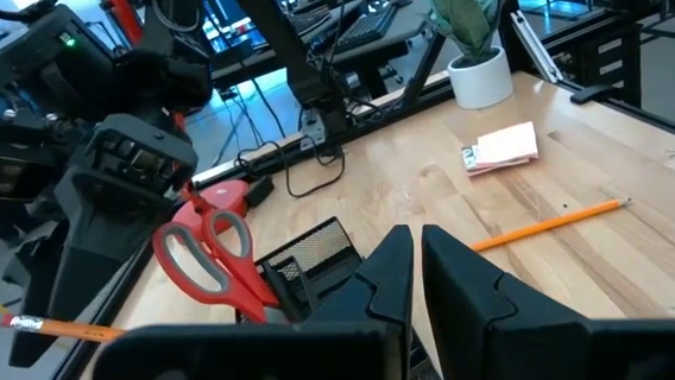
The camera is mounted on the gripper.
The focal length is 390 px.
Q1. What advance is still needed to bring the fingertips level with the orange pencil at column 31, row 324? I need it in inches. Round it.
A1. 3 in

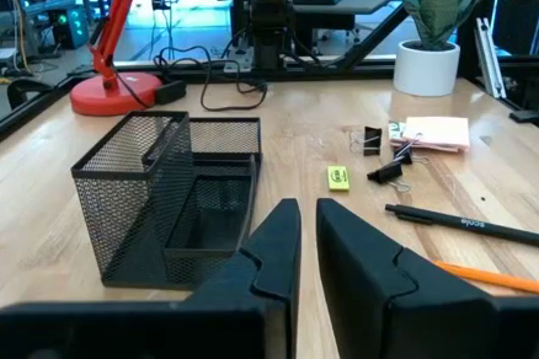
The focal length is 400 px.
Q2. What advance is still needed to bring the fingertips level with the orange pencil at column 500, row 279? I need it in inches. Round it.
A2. 5 in

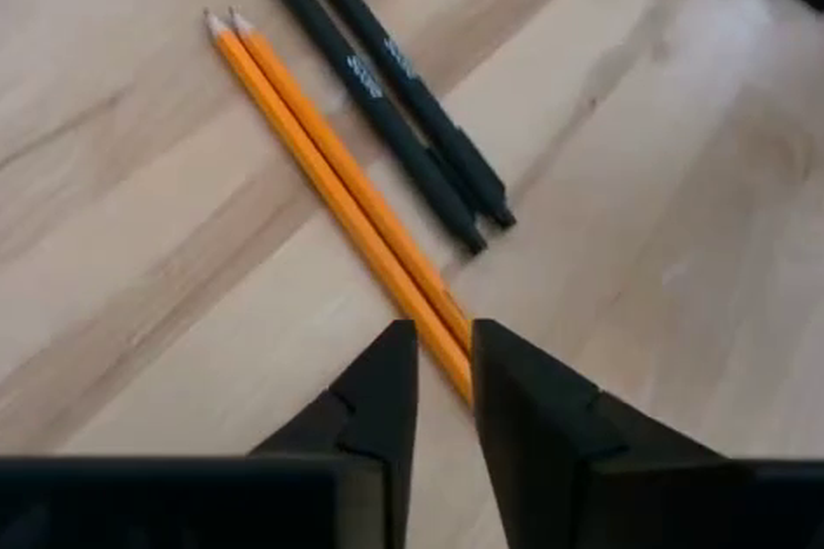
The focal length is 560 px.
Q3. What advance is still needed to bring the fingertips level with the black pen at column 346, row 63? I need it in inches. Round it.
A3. 4 in

